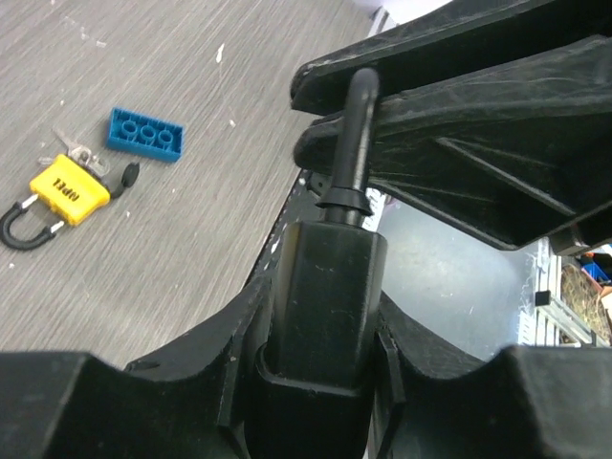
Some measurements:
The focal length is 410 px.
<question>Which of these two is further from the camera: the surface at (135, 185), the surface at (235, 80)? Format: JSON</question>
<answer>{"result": "surface at (235, 80)"}</answer>
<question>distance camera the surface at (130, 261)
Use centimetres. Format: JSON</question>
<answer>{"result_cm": 36.5}</answer>
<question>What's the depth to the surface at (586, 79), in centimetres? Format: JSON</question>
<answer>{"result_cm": 8.4}</answer>
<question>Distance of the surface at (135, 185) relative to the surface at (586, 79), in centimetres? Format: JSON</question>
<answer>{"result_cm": 37.1}</answer>
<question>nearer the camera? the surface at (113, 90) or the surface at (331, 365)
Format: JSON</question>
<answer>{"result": "surface at (331, 365)"}</answer>
